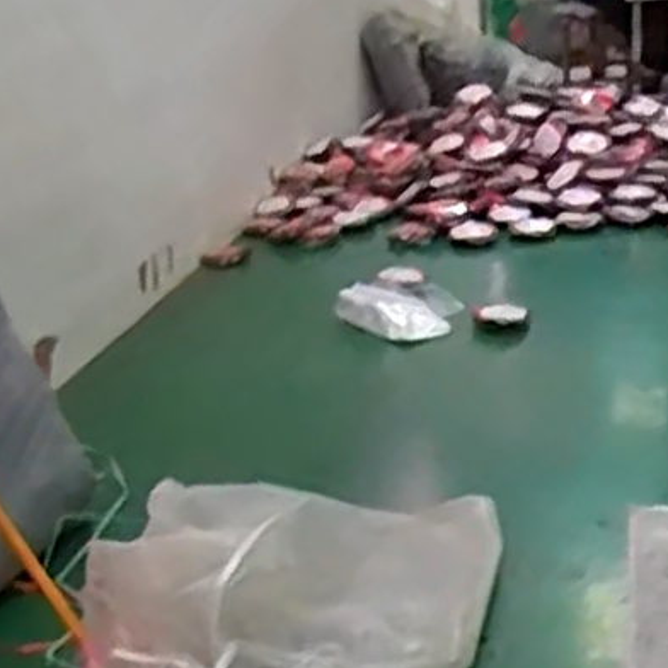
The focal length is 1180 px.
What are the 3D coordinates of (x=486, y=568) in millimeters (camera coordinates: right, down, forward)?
(264, 407, 2050)

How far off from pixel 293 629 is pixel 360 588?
17.8 cm

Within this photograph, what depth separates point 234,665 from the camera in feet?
5.714

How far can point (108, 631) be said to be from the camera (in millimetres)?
1907

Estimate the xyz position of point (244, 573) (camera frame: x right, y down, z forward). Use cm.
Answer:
(-13.8, 37.0, 180.9)

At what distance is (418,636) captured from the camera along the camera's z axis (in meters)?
1.854

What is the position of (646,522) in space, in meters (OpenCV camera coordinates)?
(0.285, 0.172, 1.080)

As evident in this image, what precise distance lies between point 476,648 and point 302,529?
34.6 cm

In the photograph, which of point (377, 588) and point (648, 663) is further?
point (377, 588)

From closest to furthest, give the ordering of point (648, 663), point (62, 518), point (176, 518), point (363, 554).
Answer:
point (648, 663)
point (176, 518)
point (363, 554)
point (62, 518)

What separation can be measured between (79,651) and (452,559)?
660mm

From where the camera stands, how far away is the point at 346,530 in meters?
2.056

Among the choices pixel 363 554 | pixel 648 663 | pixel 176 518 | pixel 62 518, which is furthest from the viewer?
pixel 62 518

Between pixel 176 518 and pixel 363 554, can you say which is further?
pixel 363 554

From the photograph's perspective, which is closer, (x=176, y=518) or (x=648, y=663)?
(x=648, y=663)

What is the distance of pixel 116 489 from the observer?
2713mm

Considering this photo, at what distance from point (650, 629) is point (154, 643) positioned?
107.6 cm

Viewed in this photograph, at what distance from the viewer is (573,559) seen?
2.240 m

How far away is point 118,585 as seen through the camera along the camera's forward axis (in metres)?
1.881

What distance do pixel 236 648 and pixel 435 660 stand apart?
30.5 cm

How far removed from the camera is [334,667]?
1.756 m

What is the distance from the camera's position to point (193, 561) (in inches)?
70.40

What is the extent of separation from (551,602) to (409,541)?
27.1cm
